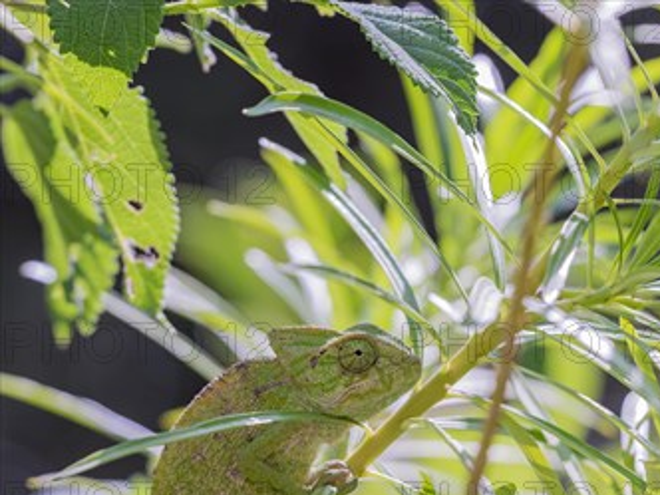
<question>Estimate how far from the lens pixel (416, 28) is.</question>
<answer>569 millimeters.</answer>
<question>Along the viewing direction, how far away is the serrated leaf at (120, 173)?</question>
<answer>659 millimeters.</answer>
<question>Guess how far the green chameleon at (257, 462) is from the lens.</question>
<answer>680 millimeters.</answer>
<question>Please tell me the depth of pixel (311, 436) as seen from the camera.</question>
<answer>686 millimeters.</answer>
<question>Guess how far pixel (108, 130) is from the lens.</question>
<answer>648 millimeters.</answer>
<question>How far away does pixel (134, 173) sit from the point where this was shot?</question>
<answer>658 millimeters.</answer>
